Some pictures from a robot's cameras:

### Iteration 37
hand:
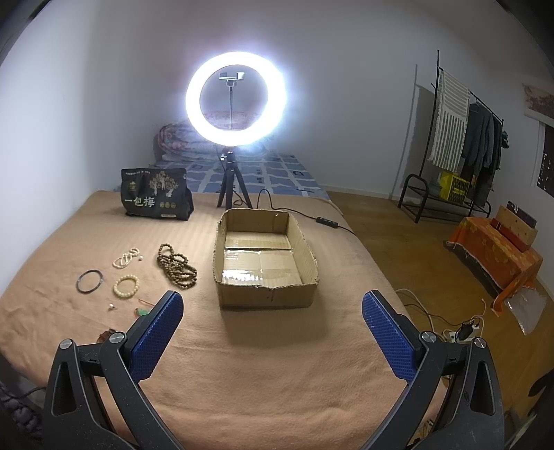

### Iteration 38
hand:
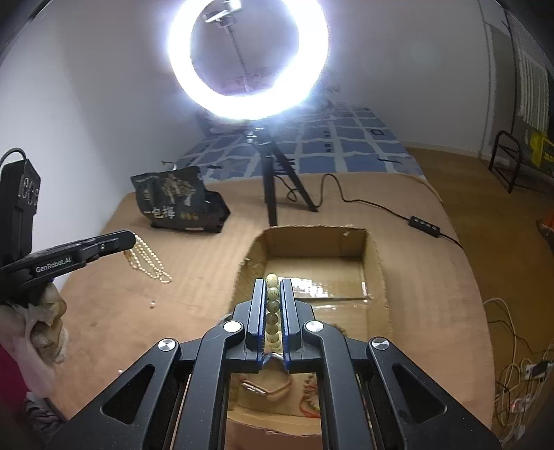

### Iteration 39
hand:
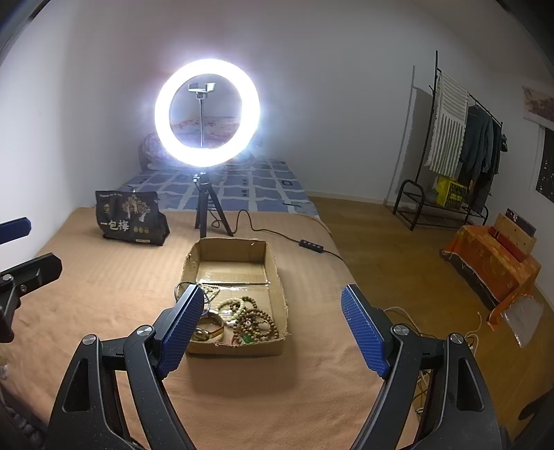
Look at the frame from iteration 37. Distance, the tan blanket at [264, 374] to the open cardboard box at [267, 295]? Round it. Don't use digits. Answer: twelve centimetres
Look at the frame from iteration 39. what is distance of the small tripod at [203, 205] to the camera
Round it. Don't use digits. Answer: fifty-two centimetres
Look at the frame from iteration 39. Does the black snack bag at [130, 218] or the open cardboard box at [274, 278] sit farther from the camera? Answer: the black snack bag
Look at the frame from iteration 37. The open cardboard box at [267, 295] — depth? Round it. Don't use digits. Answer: thirty-two centimetres
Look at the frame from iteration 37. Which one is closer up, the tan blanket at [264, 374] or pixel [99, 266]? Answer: the tan blanket at [264, 374]
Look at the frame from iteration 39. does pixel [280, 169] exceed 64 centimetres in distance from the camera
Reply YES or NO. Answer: YES
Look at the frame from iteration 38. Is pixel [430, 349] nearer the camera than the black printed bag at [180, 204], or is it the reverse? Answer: pixel [430, 349]
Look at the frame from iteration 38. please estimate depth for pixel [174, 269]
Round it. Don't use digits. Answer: thirty-eight centimetres
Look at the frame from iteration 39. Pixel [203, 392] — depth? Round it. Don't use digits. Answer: twenty-three centimetres
